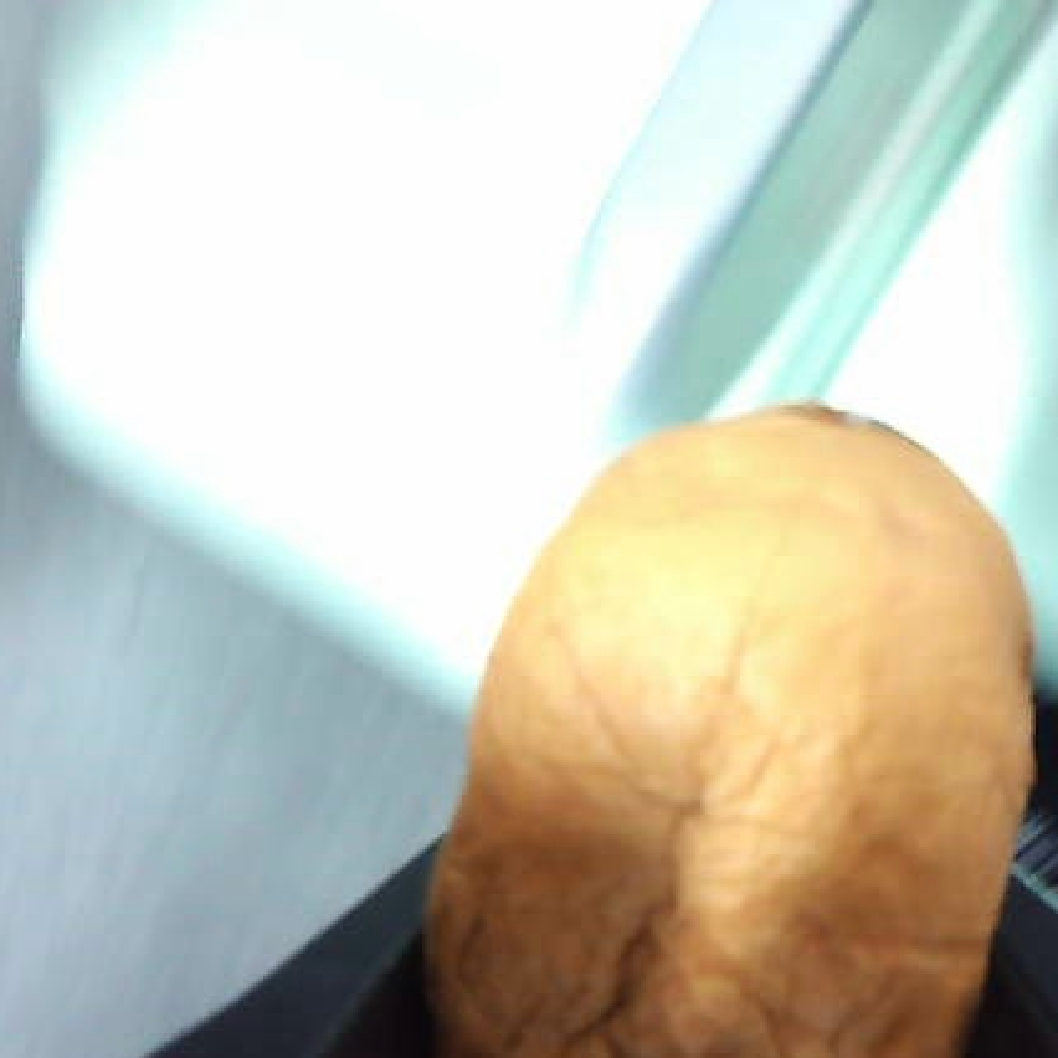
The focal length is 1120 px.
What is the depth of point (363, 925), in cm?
9.7
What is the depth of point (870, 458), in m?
0.087
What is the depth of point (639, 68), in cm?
20.8
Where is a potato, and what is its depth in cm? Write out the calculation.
Pixel: (736, 820)
Endpoints: (464, 796), (1025, 802)
Span in the image = √((1025 − 464)² + (802 − 796)²) = 561 px
True span ≈ 4.3 cm
Depth = focal length × true span ÷ span in the image = 1120 × 4.3 ÷ 561 = 8.6 cm
